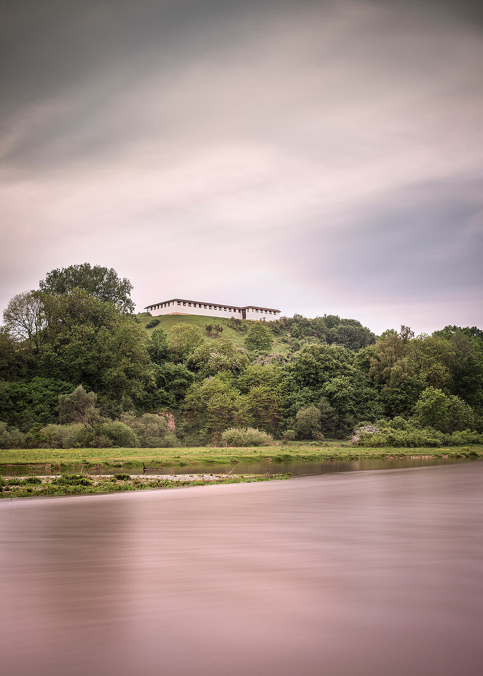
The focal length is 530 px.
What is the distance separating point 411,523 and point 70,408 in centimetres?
5426

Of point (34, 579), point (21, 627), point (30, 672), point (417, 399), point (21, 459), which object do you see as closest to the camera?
point (30, 672)

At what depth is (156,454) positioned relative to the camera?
150 ft

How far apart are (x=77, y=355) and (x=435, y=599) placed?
2700 inches

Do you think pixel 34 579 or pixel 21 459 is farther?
pixel 21 459

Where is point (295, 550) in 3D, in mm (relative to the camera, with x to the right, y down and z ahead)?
(958, 3795, 9523)

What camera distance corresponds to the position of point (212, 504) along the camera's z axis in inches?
712

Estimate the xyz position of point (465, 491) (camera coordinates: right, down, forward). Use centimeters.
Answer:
(905, 622, 2158)

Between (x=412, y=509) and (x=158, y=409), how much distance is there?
6437 cm

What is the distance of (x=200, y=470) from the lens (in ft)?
124

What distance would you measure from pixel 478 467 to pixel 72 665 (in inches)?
1505

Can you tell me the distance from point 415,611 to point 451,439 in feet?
205

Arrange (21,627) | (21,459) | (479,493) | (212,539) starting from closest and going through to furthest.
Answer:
(21,627) → (212,539) → (479,493) → (21,459)

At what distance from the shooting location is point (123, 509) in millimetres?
16812

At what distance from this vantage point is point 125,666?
448cm

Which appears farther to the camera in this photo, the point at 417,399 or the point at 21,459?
the point at 417,399

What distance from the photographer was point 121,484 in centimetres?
2419

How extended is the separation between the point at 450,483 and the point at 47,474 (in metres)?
22.1

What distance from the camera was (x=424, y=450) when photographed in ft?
187

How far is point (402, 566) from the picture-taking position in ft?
27.0

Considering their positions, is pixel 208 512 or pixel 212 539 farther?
pixel 208 512

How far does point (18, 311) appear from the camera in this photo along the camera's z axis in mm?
71500

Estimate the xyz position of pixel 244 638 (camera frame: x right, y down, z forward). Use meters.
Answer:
(0.03, 2.83, 5.04)
